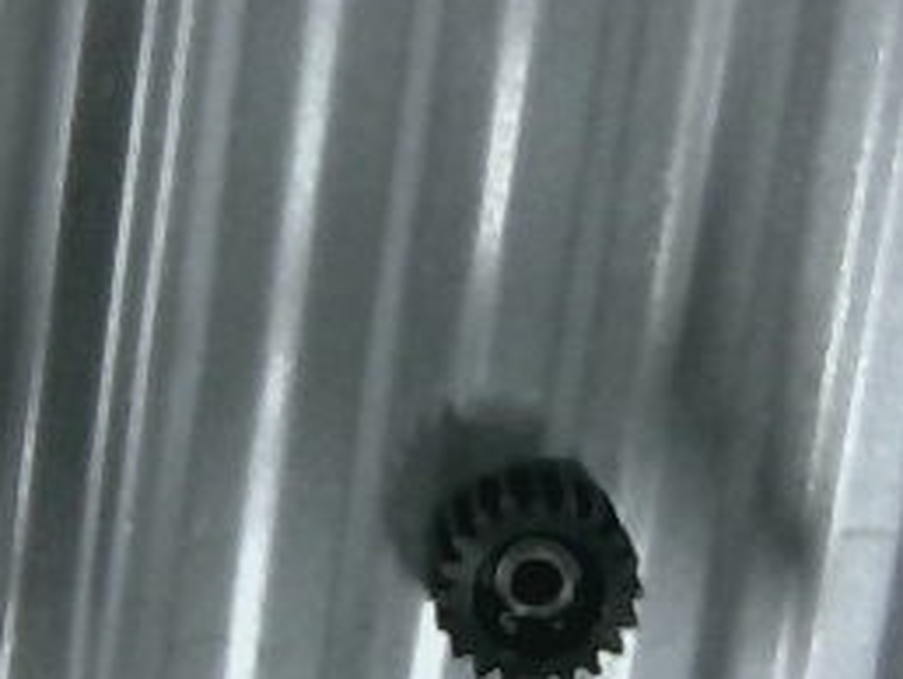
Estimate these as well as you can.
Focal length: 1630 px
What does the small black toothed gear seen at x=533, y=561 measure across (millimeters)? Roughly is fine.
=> About 21 millimeters
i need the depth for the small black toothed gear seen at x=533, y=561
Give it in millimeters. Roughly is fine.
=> About 168 millimeters
